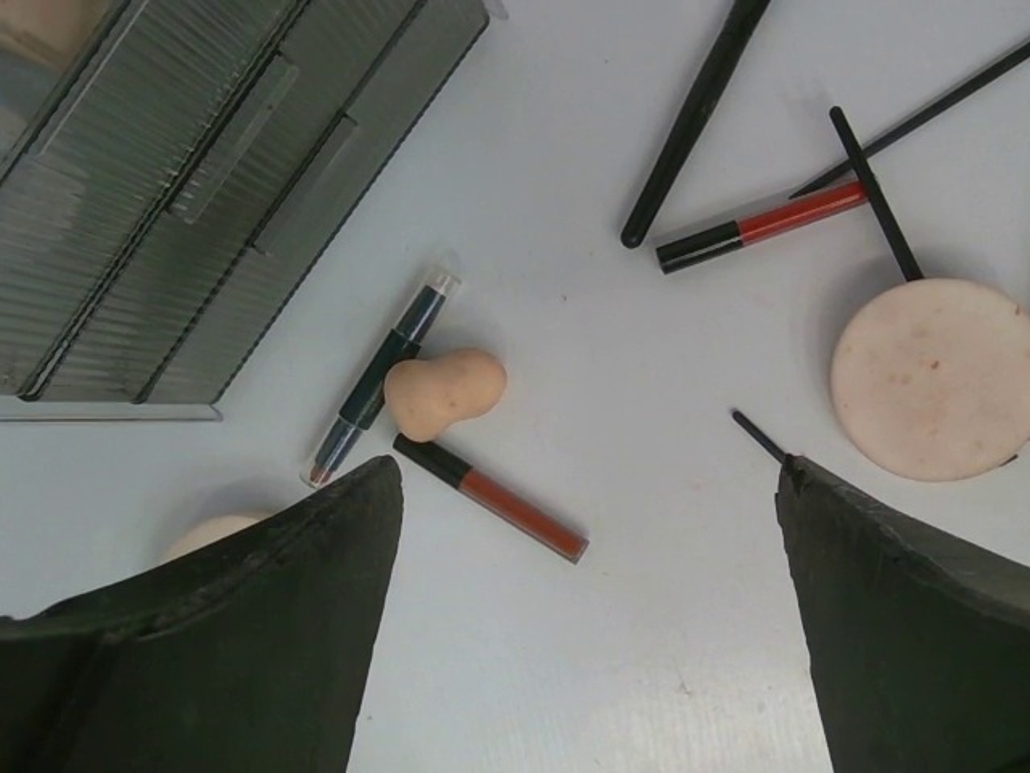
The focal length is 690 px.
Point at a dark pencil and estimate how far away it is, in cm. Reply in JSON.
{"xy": [865, 173], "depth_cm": 30.4}
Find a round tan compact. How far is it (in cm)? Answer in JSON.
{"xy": [940, 377], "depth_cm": 29.2}
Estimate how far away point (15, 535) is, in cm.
36.0
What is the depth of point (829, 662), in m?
0.116
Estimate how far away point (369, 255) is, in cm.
34.5
